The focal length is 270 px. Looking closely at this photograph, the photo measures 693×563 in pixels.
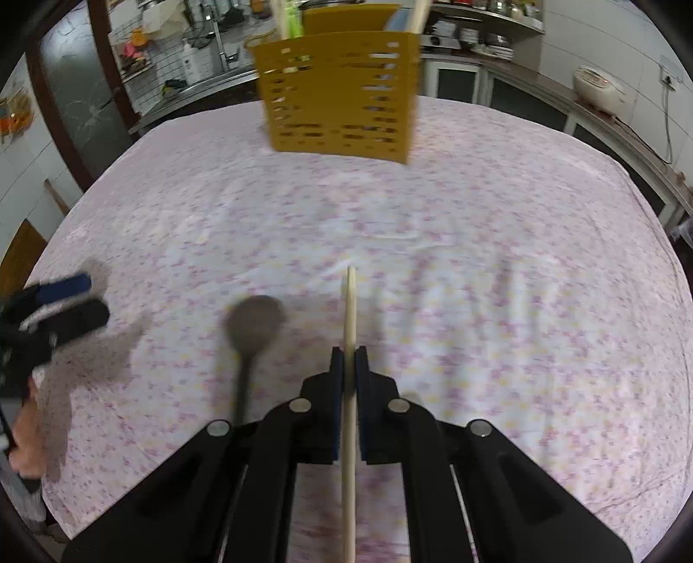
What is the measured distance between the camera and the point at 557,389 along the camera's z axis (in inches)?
4.38

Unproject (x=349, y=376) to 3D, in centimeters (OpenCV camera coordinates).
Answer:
(0.1, 4.1, 11.6)

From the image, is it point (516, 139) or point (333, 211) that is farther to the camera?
point (516, 139)

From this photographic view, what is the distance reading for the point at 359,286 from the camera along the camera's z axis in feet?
0.53

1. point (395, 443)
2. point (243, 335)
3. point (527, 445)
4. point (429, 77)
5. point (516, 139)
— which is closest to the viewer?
point (395, 443)

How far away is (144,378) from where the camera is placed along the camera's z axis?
133mm

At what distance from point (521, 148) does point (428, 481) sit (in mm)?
364

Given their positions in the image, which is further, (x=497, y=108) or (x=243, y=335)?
(x=497, y=108)

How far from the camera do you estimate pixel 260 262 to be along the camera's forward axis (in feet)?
0.58

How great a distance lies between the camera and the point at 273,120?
235mm

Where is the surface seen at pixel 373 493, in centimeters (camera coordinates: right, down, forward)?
(1.2, 9.8, 9.7)

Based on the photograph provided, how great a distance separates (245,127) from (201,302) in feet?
0.96

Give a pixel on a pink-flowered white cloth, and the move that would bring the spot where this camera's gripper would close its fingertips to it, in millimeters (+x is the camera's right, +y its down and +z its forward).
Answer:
[476, 242], offset (92, -67, 45)

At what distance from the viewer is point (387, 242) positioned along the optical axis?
18.0 cm

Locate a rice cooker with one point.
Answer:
(599, 88)

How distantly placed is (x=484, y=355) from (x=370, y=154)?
0.21 meters

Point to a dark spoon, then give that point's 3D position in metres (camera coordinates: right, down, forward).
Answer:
(254, 328), at (-0.055, 0.026, 0.150)

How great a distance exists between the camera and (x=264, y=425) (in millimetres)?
67

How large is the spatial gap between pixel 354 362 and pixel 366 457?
0.05 meters

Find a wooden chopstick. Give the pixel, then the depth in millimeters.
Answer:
(350, 312), 139 millimeters

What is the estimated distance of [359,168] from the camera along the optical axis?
232mm

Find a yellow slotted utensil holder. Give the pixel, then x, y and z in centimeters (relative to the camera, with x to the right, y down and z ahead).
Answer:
[340,93], at (-0.6, -17.1, 19.4)
